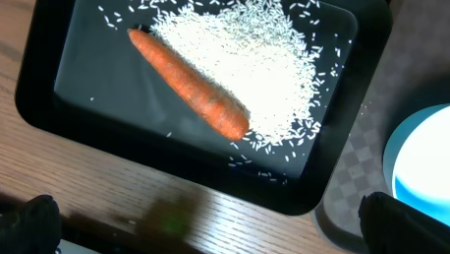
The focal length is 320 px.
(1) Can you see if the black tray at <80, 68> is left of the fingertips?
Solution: Yep
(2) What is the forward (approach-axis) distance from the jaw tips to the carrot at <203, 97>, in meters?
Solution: 0.169 meters
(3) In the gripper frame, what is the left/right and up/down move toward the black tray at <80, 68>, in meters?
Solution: 0.119 meters to the left, 0.034 meters down
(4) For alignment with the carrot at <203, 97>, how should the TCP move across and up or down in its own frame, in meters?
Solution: 0.003 meters to the left, 0.045 meters down
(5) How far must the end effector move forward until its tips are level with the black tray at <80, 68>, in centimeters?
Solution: 20.9 centimeters
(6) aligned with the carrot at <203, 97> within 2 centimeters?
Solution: Nope
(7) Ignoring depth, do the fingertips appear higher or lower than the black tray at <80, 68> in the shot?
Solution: Lower
